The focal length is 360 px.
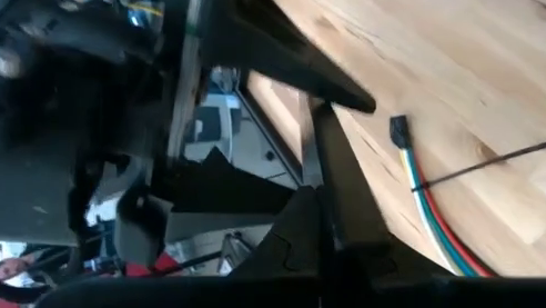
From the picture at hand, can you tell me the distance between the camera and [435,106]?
0.35m

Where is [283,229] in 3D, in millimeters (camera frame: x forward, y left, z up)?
(76, -2, -16)

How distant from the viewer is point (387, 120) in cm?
40.5

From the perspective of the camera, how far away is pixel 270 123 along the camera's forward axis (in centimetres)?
64.1

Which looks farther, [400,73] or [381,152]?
[381,152]

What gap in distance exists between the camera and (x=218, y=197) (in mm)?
179

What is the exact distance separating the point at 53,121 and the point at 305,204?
0.08m

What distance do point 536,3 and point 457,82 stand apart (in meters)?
0.09

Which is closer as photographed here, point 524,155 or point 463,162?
point 524,155

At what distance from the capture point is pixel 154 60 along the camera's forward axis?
143 mm

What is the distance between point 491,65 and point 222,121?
148.5 centimetres

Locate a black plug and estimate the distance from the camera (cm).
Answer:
[398, 132], 37.4 cm

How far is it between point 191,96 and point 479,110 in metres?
0.27

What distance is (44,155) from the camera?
109 mm

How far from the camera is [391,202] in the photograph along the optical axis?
1.385 feet

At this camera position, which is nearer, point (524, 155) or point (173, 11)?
point (173, 11)

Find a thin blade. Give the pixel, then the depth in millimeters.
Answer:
(322, 182), 92 millimeters

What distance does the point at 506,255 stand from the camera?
0.31m

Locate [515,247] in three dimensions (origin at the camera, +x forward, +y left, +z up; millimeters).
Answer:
(302, -211, -81)
